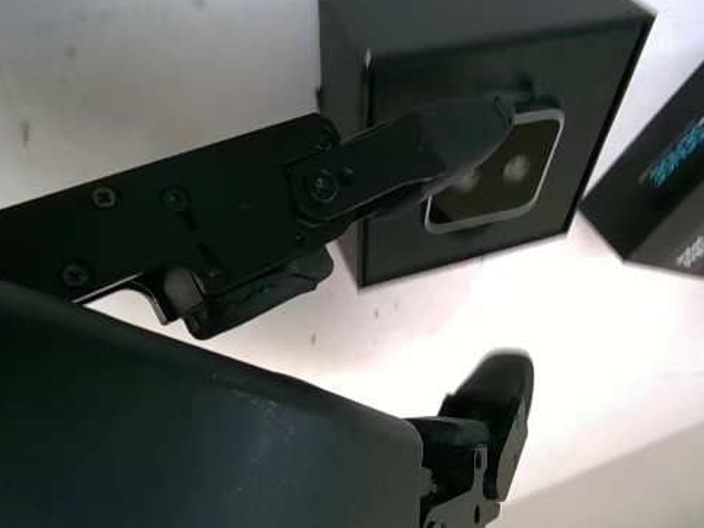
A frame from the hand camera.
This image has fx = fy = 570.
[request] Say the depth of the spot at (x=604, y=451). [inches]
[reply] Along the camera's viewing axis, the spot at (x=604, y=451) is 24 inches out.
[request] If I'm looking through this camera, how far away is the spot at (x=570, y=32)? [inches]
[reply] The z-distance from the camera to the spot at (x=570, y=32) is 6 inches.
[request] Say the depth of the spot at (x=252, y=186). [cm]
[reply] In this image, the depth of the spot at (x=252, y=186) is roughly 9 centimetres.
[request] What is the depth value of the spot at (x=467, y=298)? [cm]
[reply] From the viewpoint of this photo, the spot at (x=467, y=298) is 29 centimetres away.
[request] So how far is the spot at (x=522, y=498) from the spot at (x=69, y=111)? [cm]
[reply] The straight-line distance between the spot at (x=522, y=498) and the spot at (x=69, y=111) is 62 centimetres.
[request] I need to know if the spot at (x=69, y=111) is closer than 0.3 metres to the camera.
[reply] yes
